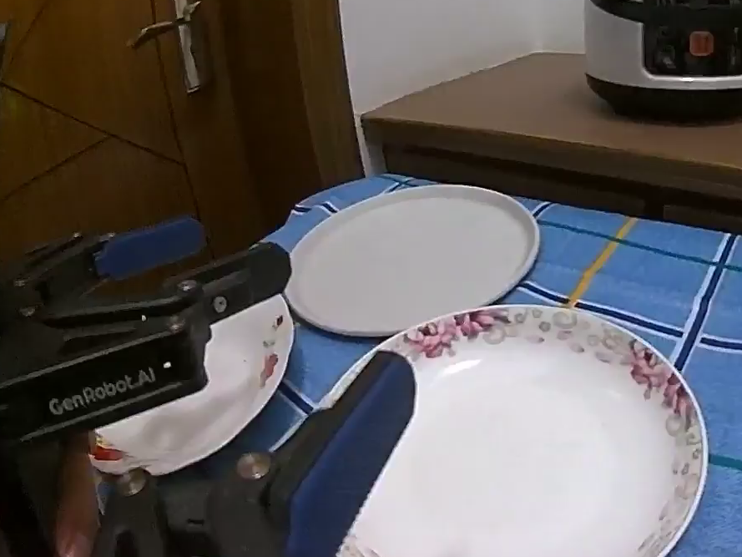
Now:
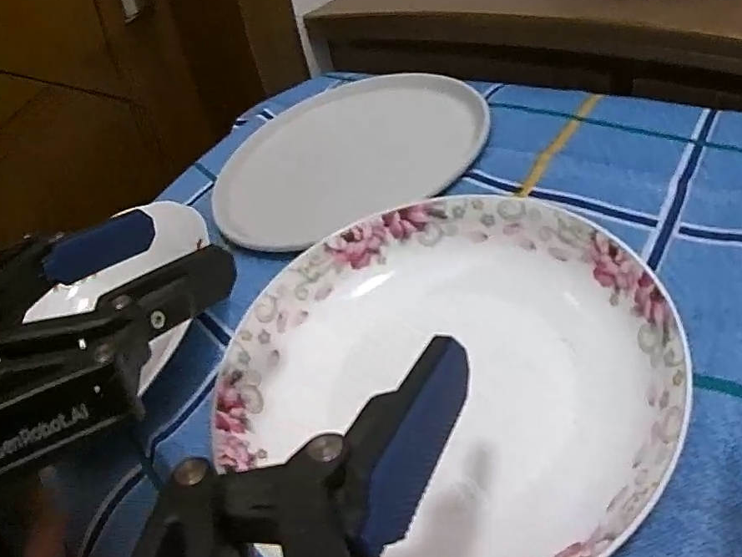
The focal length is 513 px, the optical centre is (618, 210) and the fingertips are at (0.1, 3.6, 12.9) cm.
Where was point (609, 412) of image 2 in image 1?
[641, 478]
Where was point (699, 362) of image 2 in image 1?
[712, 445]
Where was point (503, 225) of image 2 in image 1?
[557, 331]
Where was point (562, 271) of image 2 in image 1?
[606, 371]
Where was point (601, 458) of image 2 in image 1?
[634, 512]
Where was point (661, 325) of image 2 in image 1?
[684, 414]
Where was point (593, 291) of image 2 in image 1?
[630, 388]
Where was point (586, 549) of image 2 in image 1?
out of view
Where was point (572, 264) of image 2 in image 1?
[614, 366]
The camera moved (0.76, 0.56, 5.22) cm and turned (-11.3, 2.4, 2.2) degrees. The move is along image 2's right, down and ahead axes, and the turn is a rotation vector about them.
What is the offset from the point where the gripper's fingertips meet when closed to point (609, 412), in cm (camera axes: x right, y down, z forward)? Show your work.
Match in image 1: (641, 478)
Lens distortion: too large to triangulate
Depth by eye ≈ 16.7 cm
Right of the camera ≈ -0.3 cm
Down from the camera ≈ 7.0 cm
From the fingertips = (right, down, depth) − fingertips = (-0.3, 7.0, 16.7) − (0.1, 3.6, 12.9) = (-0.4, 3.4, 3.8) cm
Between the fingers? no
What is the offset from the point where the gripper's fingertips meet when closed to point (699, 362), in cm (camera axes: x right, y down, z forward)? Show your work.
Match in image 1: (712, 445)
Lens distortion: too large to triangulate
Depth by eye ≈ 18.7 cm
Right of the camera ≈ 3.0 cm
Down from the camera ≈ 5.8 cm
From the fingertips = (right, down, depth) − fingertips = (3.0, 5.8, 18.7) − (0.1, 3.6, 12.9) = (2.9, 2.2, 5.8) cm
Between the fingers? no
